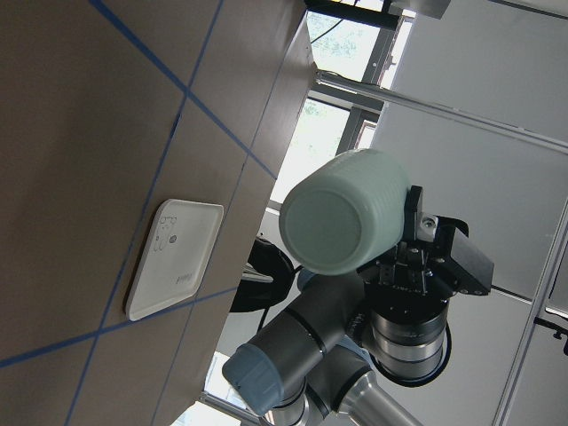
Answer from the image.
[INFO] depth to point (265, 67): 93 cm
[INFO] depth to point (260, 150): 111 cm
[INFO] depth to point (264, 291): 217 cm
